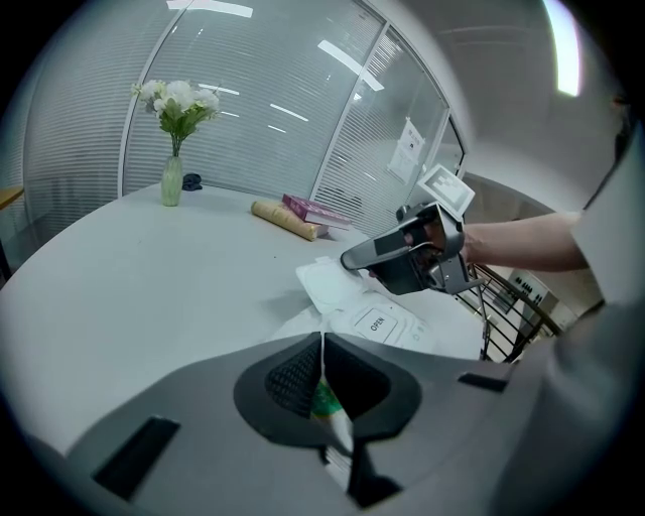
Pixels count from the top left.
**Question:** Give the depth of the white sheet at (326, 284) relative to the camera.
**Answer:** 16.1 cm or so.

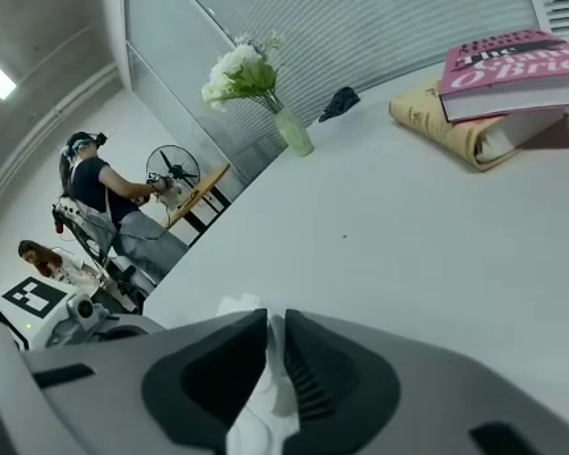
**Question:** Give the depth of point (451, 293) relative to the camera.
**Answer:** 11.1 cm or so.

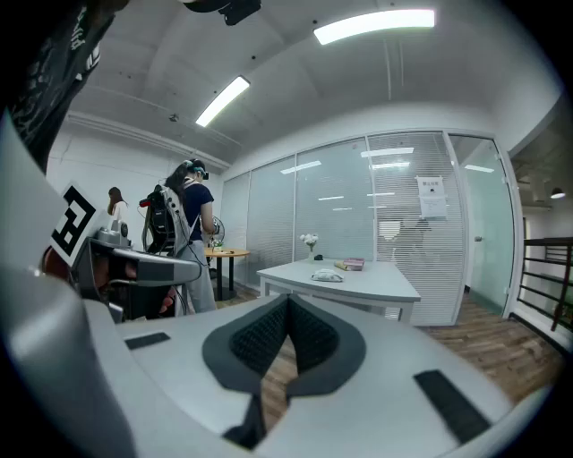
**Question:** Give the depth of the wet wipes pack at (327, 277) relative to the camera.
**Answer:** 77.6 cm or so.

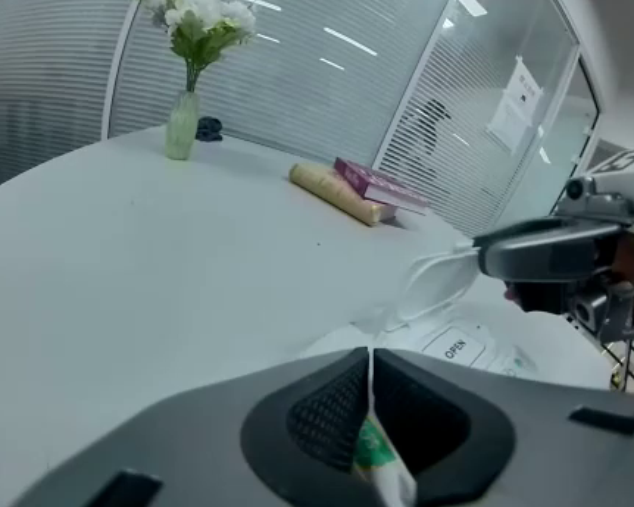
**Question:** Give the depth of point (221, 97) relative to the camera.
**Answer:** 67.9 cm or so.

